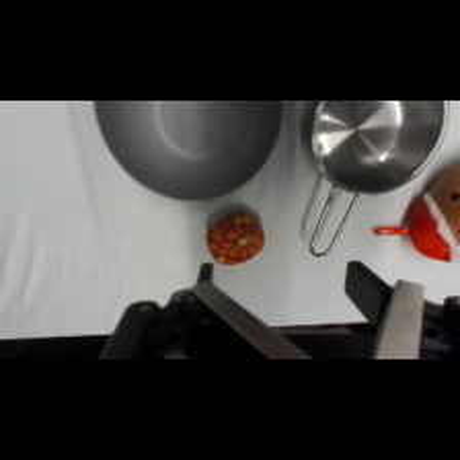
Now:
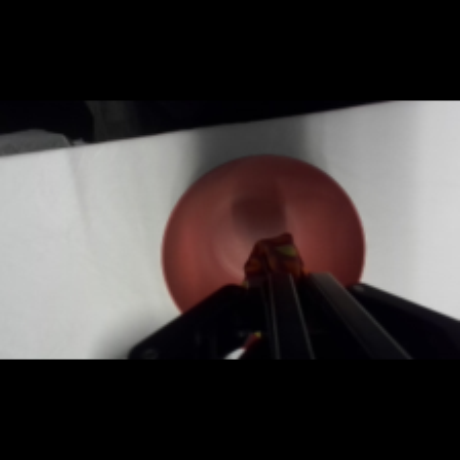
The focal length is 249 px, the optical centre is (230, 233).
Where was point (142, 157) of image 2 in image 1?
out of view
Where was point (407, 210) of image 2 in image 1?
out of view
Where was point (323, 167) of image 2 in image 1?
out of view
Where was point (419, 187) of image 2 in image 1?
out of view
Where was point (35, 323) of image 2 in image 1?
out of view
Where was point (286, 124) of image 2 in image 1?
out of view
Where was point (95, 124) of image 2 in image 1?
out of view
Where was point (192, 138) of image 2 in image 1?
out of view
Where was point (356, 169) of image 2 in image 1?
out of view
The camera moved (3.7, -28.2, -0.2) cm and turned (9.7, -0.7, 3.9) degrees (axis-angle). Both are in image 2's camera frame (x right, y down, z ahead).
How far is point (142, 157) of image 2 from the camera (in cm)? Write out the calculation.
In image 1: out of view, so can't triangulate
Depth by eye ≈ 25.4 cm
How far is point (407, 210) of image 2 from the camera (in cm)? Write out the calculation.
In image 1: out of view, so can't triangulate
Depth by eye ≈ 26.7 cm
